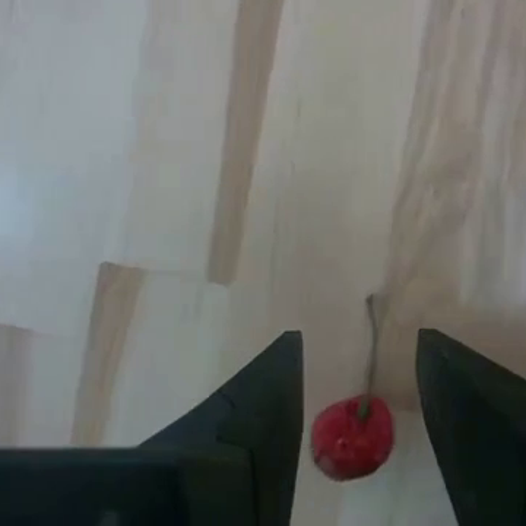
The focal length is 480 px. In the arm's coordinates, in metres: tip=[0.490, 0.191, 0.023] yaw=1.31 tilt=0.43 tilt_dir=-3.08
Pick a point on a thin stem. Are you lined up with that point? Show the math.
Thin stem: at (373, 348)
Where the gripper would land: (366, 335)
Gap right in the image ≈ 0.002 m
Gap up in the image ≈ -0.004 m
Image right, in the arm's axes = (cos(yaw), sin(yaw)) = (cos(1.31), sin(1.31)) = (0.258, 0.966)
Image up, in the arm's axes = (-sin(yaw), cos(yaw)) = (-0.966, 0.258)
Move = gap right × image right + gap up × image up = 0.002 × (0.258, 0.966) + (-0.004) × (-0.966, 0.258) = (0.004, 0.001) m
Target = tip + move = (0.490, 0.191) + (0.004, 0.001) = (0.494, 0.192) m
Length of the move = √(0.004² + 0.001²) = 0.004 m
Lined up (within 0.02 m)? 0.004 < 0.02, so yes
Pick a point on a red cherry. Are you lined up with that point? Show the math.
Red cherry: at (352, 436)
Where the gripper would land: (366, 335)
Gap right in the image ≈ -0.002 m
Gap up in the image ≈ -0.022 m
Image right, in the arm's axes = (cos(yaw), sin(yaw)) = (cos(1.31), sin(1.31)) = (0.258, 0.966)
Image up, in the arm's axes = (-sin(yaw), cos(yaw)) = (-0.966, 0.258)
Move = gap right × image right + gap up × image up = -0.002 × (0.258, 0.966) + (-0.022) × (-0.966, 0.258) = (0.021, -0.008) m
Target = tip + move = (0.490, 0.191) + (0.021, -0.008) = (0.511, 0.183) m
Length of the move = √(0.021² + (-0.008)²) = 0.022 m
Lined up (within 0.02 m)? 0.022 ≥ 0.02, so no
